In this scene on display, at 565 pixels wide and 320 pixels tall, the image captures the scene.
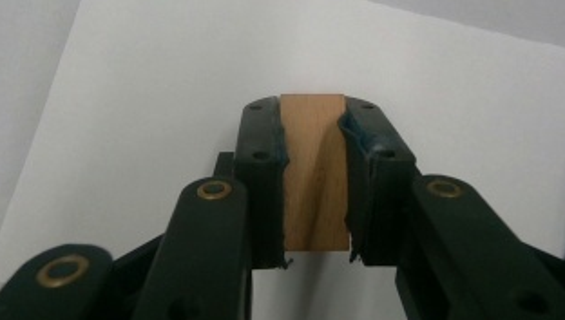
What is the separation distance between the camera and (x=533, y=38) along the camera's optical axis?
0.384ft

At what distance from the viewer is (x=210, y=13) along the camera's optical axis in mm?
115

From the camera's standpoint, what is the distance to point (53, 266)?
62mm

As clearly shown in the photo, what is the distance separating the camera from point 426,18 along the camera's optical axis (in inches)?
4.60

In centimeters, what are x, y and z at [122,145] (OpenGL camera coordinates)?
(-4.5, 0.4, -11.0)

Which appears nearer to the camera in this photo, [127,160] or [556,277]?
[556,277]

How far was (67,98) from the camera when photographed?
0.365 ft

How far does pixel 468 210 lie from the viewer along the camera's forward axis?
7.1 centimetres

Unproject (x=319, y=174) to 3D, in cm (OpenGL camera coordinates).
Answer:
(0.9, -0.4, -9.8)

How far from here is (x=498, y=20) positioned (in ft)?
0.385

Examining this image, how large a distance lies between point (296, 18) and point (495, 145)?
69 mm

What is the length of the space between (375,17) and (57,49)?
0.093m

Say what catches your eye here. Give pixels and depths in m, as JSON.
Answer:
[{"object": "wooden stamp block", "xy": [314, 170], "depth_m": 0.098}]

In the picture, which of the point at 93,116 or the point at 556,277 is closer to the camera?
the point at 556,277

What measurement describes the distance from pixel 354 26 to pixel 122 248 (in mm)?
91

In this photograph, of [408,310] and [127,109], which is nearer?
[408,310]

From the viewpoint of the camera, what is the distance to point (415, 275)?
3.10 inches

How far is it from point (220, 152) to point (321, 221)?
3.3cm
